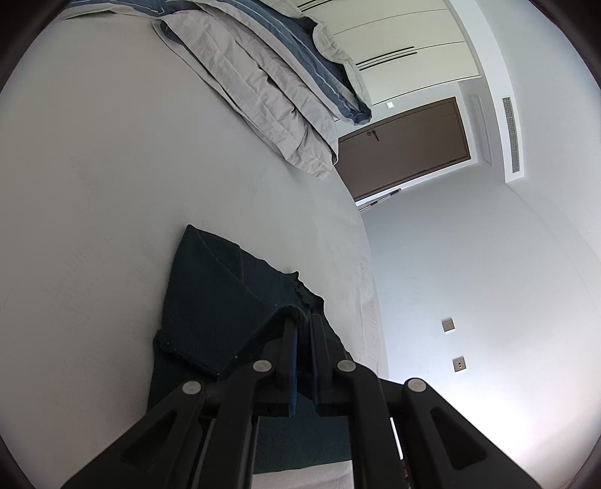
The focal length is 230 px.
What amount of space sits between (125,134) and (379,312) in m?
1.117

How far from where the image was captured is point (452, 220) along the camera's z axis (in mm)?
2125

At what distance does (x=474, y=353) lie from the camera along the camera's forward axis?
1.228 metres

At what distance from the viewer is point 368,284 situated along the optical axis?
3.416ft

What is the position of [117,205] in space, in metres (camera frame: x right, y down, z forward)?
(-0.193, -0.058, 0.182)

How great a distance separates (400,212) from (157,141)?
2.789 m

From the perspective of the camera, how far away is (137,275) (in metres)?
0.188

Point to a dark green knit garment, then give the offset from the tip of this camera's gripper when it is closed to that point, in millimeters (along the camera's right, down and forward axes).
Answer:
(210, 293), offset (-106, 5, 126)

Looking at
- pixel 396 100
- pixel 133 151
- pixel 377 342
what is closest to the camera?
pixel 133 151

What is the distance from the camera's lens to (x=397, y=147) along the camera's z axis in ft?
8.269

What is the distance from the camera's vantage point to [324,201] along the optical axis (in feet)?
2.886

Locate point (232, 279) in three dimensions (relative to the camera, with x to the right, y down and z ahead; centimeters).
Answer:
(-8.9, 2.5, 29.4)

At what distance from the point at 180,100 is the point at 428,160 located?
124.91 inches

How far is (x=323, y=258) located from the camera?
0.658m

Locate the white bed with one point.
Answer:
(94, 187)

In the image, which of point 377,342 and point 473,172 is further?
point 473,172

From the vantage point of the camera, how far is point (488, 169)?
2211 mm

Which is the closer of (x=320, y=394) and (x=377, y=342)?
(x=320, y=394)

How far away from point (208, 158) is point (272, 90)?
0.314m

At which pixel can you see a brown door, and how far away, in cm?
(406, 146), 249.2 cm
